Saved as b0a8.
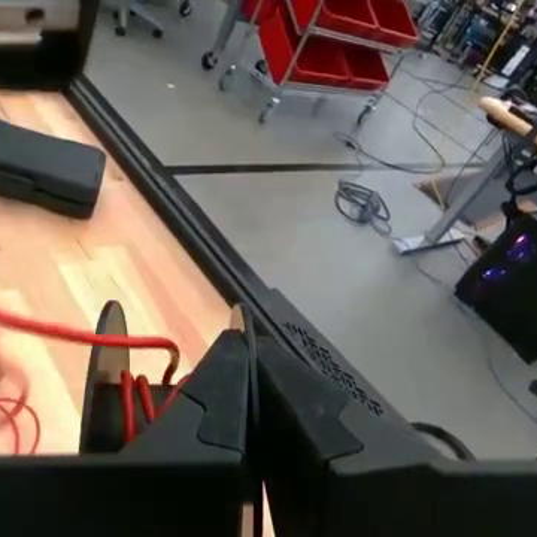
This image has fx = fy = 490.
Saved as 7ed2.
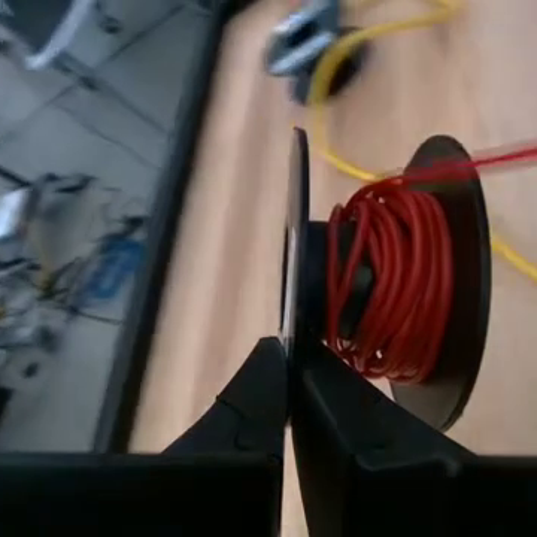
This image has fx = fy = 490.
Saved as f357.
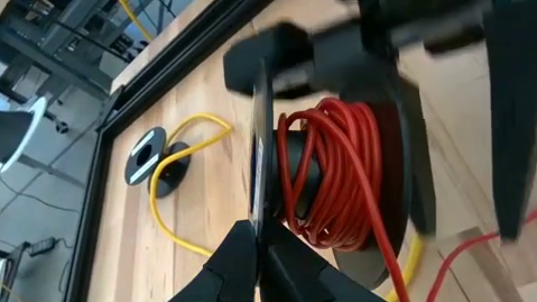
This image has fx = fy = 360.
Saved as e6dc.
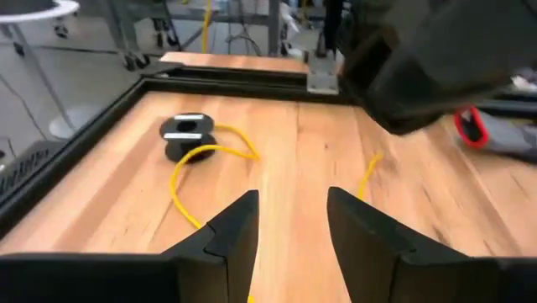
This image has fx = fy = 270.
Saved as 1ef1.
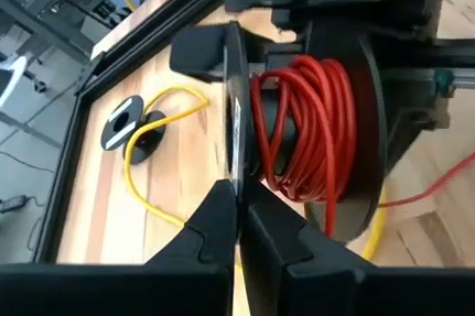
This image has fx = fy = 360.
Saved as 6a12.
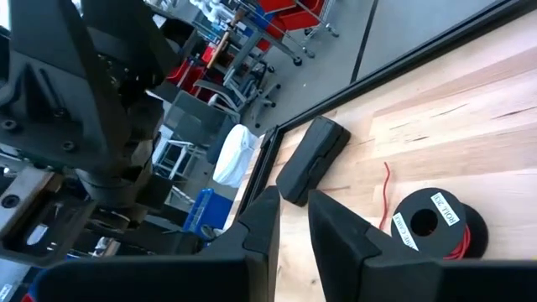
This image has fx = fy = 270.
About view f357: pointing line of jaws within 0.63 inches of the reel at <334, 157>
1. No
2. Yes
1. No
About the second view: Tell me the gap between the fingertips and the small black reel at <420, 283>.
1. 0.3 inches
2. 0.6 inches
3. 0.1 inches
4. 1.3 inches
4. 1.3 inches
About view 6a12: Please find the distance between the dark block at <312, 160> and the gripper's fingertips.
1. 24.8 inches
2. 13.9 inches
2. 13.9 inches
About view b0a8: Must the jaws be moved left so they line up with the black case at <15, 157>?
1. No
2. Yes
2. Yes
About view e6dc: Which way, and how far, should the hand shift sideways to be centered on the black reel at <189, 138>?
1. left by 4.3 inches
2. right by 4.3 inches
1. left by 4.3 inches
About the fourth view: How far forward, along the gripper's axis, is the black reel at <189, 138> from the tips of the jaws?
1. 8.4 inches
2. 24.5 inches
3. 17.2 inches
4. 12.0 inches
1. 8.4 inches
